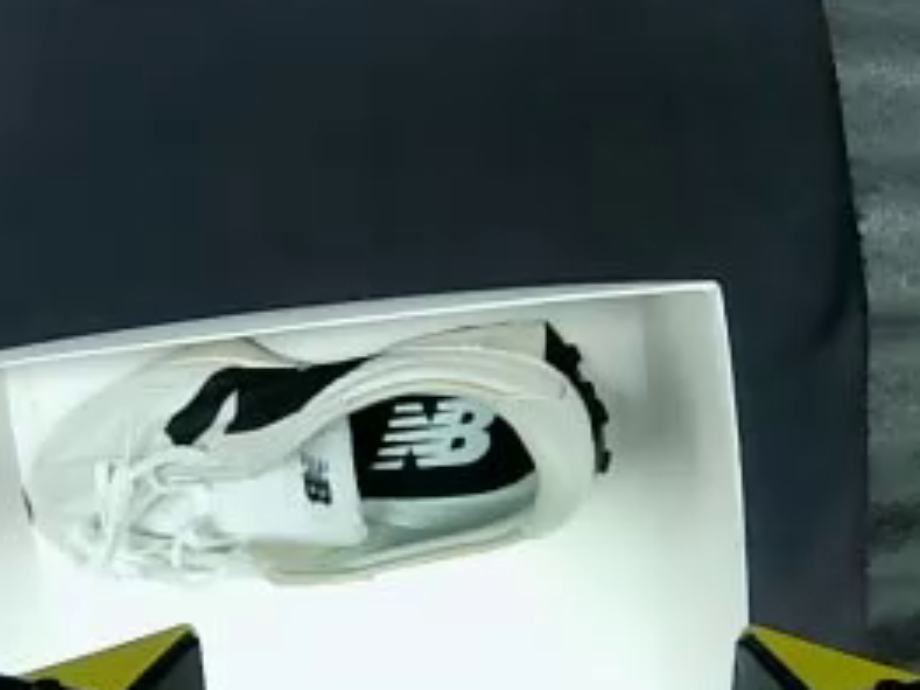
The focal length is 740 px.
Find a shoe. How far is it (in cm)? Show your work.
Location: (236, 457)
Edges: (309, 364), (323, 578)
Span in the image = √((323 - 309)² + (578 - 364)²) = 214 px
Physical span ≈ 8.8 cm
Distance from the camera = focal length · physical span / span in the image = 740 · 8.8 / 214 = 30.4 cm
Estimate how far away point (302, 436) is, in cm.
28.3
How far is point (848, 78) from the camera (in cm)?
32.8
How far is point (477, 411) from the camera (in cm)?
31.6
